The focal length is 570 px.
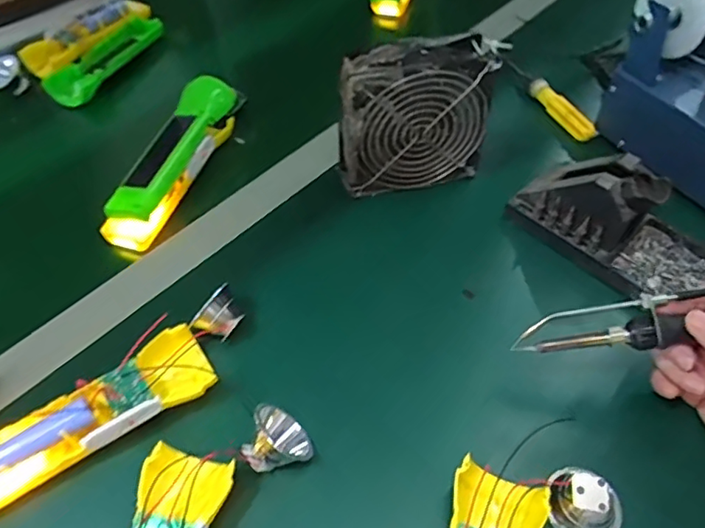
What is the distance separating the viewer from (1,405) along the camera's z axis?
0.379 m

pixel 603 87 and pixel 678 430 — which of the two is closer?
pixel 678 430

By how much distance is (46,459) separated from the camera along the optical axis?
351 millimetres

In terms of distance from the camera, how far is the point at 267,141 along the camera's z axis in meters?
1.206

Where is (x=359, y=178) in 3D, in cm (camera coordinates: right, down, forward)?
(0.6, -7.2, 48.3)

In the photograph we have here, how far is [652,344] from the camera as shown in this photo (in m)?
0.338

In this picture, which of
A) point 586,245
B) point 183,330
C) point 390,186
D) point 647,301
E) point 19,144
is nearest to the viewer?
point 647,301

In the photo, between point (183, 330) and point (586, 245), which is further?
point (586, 245)

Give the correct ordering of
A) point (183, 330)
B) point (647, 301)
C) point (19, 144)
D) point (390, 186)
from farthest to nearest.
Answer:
point (19, 144), point (390, 186), point (183, 330), point (647, 301)

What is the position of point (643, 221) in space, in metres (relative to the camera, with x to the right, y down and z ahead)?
(0.237, -0.035, 0.466)

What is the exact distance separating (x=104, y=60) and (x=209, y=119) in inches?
8.26

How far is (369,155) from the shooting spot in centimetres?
46.9

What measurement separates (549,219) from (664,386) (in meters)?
0.157

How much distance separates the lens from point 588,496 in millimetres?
322

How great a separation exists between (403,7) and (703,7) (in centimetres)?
35.4

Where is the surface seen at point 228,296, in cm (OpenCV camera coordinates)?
(-8.8, 2.3, 40.9)

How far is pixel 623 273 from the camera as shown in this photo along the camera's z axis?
17.49 inches

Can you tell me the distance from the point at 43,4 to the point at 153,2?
1.266 ft

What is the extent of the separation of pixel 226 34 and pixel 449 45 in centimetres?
74.9

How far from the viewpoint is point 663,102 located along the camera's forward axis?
476 millimetres

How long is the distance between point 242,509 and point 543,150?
0.414 meters

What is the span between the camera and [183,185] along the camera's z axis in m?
0.506

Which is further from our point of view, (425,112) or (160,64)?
(160,64)
